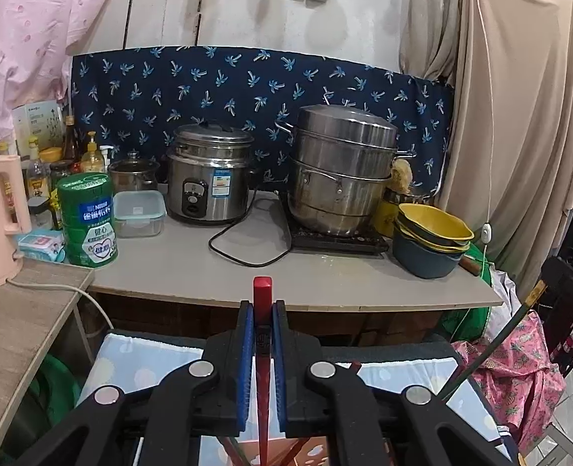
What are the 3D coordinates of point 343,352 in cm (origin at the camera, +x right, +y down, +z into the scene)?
(10.9, 22.0, 53.5)

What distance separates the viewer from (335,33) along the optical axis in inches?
39.25

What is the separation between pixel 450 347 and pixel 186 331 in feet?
2.061

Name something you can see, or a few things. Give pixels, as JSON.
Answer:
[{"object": "red chopstick", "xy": [263, 404]}]

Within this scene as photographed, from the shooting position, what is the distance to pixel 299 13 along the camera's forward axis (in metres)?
0.947

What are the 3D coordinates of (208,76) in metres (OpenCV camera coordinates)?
(-0.251, -0.522, 0.912)

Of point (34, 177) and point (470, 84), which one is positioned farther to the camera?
point (470, 84)

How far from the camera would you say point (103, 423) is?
5.2 centimetres

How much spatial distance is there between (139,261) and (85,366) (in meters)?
0.317

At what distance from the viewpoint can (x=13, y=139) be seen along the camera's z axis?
2.022 ft

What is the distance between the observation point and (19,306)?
0.383 metres

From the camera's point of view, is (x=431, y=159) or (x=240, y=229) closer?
(x=240, y=229)

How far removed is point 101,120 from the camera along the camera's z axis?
940 mm

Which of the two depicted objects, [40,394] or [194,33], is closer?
[40,394]

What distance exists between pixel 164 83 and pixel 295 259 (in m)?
0.731

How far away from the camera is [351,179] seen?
74.1 cm

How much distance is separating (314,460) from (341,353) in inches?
10.79

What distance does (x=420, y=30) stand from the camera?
0.944 meters
